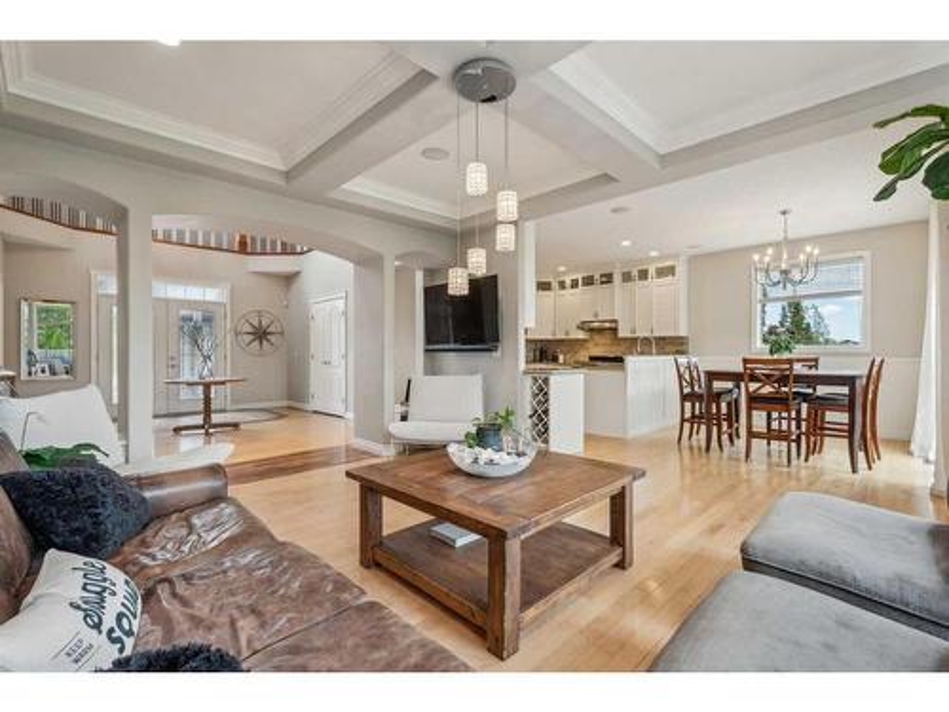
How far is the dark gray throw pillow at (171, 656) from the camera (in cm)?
74.5
